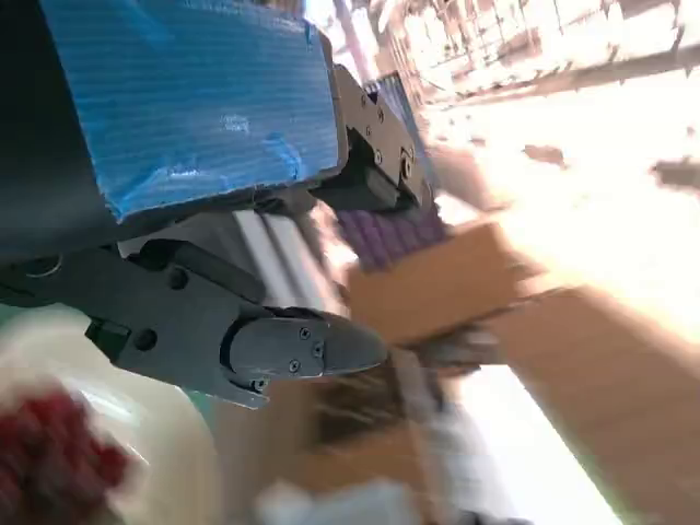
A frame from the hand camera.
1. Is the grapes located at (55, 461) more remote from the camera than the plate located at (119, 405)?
No
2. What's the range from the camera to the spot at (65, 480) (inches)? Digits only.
10.5
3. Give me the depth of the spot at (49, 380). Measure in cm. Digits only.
30.0
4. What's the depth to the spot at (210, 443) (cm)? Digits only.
40.2
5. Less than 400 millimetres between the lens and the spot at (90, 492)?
Yes
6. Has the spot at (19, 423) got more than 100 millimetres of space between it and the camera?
Yes
